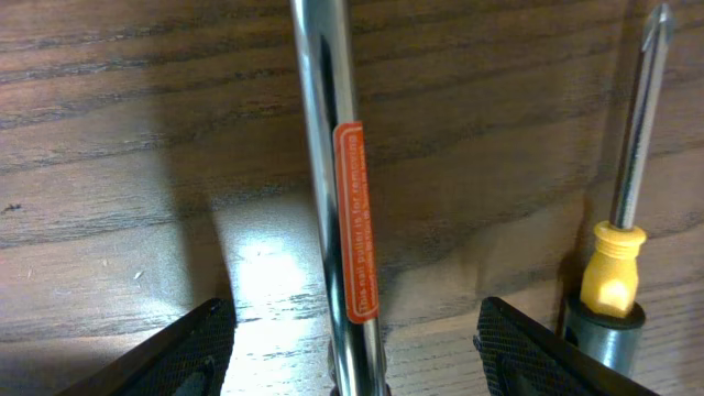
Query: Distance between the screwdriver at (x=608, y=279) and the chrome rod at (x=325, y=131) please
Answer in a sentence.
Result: That's roughly 8.4 centimeters.
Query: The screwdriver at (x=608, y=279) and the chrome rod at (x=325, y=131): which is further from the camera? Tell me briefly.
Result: Probably the screwdriver.
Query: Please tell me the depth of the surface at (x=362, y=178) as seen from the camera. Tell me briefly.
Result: 6.0 centimeters from the camera.
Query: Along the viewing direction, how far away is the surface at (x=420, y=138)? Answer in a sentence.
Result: I'd estimate 8.5 centimeters.
